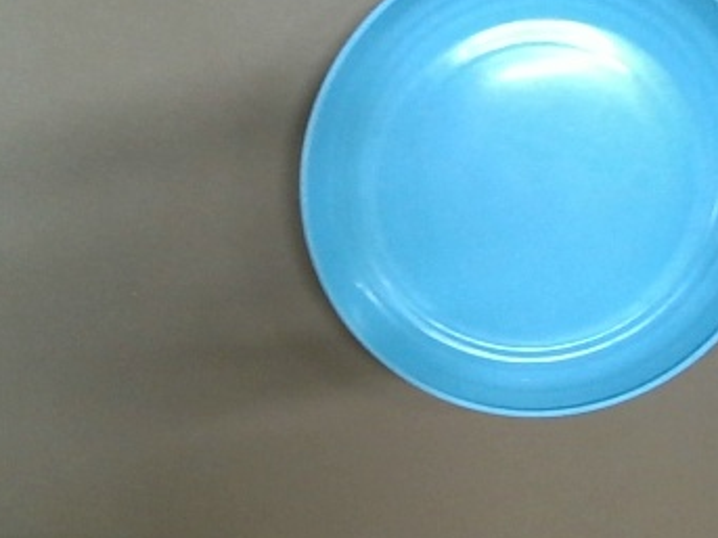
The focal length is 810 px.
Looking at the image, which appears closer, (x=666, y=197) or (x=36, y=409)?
(x=666, y=197)

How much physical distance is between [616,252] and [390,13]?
13.9 centimetres

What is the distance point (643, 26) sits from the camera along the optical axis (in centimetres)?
32.0

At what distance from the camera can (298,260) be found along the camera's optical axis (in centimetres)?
36.3

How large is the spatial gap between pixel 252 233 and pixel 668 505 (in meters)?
0.24

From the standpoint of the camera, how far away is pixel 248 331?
37.4 cm

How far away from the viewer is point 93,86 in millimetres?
349

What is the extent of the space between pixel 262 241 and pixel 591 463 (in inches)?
7.37

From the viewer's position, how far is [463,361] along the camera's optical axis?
359mm

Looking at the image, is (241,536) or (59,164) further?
(241,536)

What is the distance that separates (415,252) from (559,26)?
11.1cm

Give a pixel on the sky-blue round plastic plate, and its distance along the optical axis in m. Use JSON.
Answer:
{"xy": [549, 174], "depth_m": 0.342}

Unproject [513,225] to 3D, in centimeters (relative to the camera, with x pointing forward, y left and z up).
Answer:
(34.9, -6.7, 1.9)

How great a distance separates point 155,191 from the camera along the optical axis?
36.0 centimetres

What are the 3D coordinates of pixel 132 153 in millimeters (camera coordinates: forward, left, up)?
(356, 97, 50)

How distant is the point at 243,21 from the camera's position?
0.34m

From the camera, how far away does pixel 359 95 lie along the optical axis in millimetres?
331

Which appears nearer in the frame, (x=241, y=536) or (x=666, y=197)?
(x=666, y=197)
